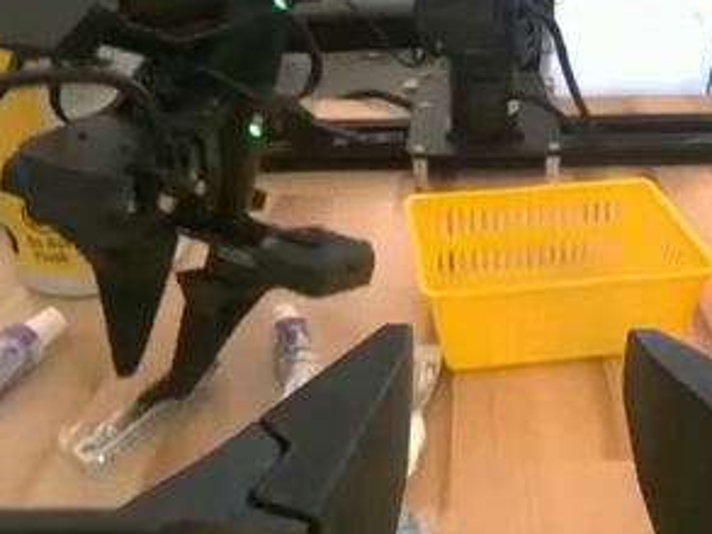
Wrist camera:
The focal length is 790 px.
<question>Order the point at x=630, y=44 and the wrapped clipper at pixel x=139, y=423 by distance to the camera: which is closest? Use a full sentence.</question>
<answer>Looking at the point at x=630, y=44 and the wrapped clipper at pixel x=139, y=423, the camera sits closer to the wrapped clipper at pixel x=139, y=423.</answer>
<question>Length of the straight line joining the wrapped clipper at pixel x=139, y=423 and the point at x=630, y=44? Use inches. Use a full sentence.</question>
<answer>The 3D distance between the wrapped clipper at pixel x=139, y=423 and the point at x=630, y=44 comes to 130.1 in.</answer>
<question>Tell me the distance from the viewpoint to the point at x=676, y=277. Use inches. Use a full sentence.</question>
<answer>The camera sees the point at x=676, y=277 at a depth of 14.8 in.</answer>
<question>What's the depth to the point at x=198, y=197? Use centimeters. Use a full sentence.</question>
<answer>Seen from the camera, the point at x=198, y=197 lies at a depth of 35.4 cm.</answer>
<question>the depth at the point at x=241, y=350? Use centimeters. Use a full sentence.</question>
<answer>From where the picture was taken, the point at x=241, y=350 is about 45.1 cm away.</answer>
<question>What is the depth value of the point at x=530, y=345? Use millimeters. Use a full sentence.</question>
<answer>Relative to the camera, the point at x=530, y=345 sits at a depth of 407 mm.</answer>
